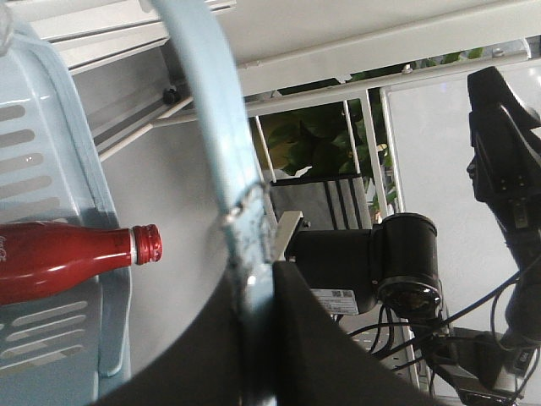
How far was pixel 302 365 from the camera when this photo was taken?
0.07m

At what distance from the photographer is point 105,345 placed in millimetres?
280

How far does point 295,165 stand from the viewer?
6.148 feet

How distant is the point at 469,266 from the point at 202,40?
1367 mm

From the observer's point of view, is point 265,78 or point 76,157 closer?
point 76,157

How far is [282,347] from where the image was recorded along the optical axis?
91 mm

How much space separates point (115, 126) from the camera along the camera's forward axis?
4.398 feet

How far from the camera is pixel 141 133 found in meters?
1.34

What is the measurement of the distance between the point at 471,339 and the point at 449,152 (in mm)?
705

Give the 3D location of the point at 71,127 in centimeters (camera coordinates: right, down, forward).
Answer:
(-12.7, -3.9, 28.3)

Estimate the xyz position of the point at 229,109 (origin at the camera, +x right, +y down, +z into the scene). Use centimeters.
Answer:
(-0.6, -1.5, 8.3)

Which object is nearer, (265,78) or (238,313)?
(238,313)

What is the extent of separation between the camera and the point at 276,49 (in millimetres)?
1421

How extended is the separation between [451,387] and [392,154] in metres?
0.71

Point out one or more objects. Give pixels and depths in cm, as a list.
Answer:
- coke (67, 258): 27.1 cm

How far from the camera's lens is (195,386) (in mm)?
62

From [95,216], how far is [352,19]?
1.20 meters

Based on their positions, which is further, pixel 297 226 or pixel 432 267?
pixel 297 226
